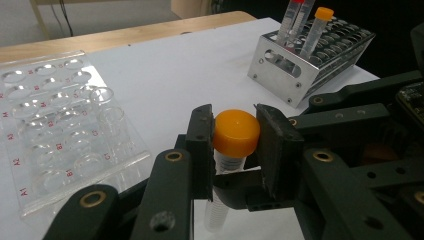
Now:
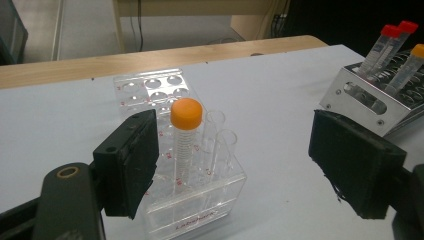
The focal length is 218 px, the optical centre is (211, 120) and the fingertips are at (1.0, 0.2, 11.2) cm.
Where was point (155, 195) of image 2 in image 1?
[36, 193]
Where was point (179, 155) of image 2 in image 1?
[69, 143]
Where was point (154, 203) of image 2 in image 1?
[32, 202]
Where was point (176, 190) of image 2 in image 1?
[65, 183]
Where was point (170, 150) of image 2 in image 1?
[61, 140]
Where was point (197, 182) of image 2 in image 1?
[93, 170]
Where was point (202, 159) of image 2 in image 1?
[102, 144]
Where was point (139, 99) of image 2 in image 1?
[26, 88]
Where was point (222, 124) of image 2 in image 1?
[110, 102]
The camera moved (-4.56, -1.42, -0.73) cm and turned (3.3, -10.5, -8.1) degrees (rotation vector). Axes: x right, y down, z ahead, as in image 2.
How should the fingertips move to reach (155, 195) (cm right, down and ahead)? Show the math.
Same point in image 1: (36, 193)
Lens distortion: small
With the camera's turn undone = (36, 193) rotated by (-3.3, 10.5, 8.1) degrees = (84, 177)
Shift in x = 84 - 155 = -71 px
Pixels from centre = 84 - 211 = -127 px
Depth = (focal length * move right - pixels from centre * move ahead) / shift = (218 * (-4.56) - (-127) * (-0.73)) / (-71) = (-994.08 - 92.71) / (-71) = -1086.79 / (-71) = 15.3 cm
Right of the camera = (x - centre x) * depth / focal length = (155 - 211) * 15.3 / 218 = -3.9 cm
Down from the camera = (y - centre y) * depth / focal length = (195 - 120) * 15.3 / 218 = 5.3 cm
Offset = (right, down, depth) - fingertips = (-3.9, 5.3, 15.3) - (1.0, 0.2, 11.2) = (-4.9, 5.1, 4.1) cm
Would closing now pinch that exact spot? no
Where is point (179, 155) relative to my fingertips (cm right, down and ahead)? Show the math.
Same point in image 1: (69, 143)
Lens distortion: small
With the camera's turn undone = (69, 143) rotated by (-3.3, 10.5, 8.1) degrees = (117, 137)
Shift in x = 117 - 179 = -62 px
Pixels from centre = 117 - 211 = -94 px
Depth = (focal length * move right - pixels from centre * move ahead) / shift = (218 * (-4.56) - (-94) * (-0.73)) / (-62) = (-994.08 - 68.62) / (-62) = -1062.7 / (-62) = 17.1 cm
Right of the camera = (x - centre x) * depth / focal length = (179 - 211) * 17.1 / 218 = -2.5 cm
Down from the camera = (y - centre y) * depth / focal length = (155 - 120) * 17.1 / 218 = 2.7 cm
Offset = (right, down, depth) - fingertips = (-2.5, 2.7, 17.1) - (1.0, 0.2, 11.2) = (-3.5, 2.5, 5.9) cm
Would closing now pinch that exact spot? no
